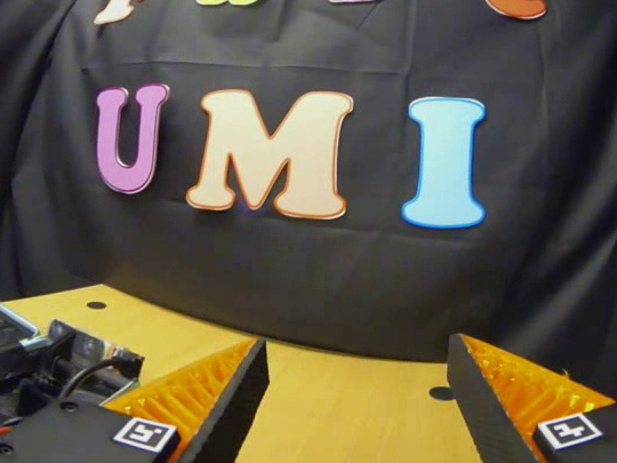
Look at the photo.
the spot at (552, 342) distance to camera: 749 mm.
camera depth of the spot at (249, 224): 833 mm.
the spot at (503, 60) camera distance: 685 mm.
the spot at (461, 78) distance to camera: 713 mm.
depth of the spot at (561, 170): 674 mm.
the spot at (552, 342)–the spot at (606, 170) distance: 503 mm.
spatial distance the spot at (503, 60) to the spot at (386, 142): 371 mm.
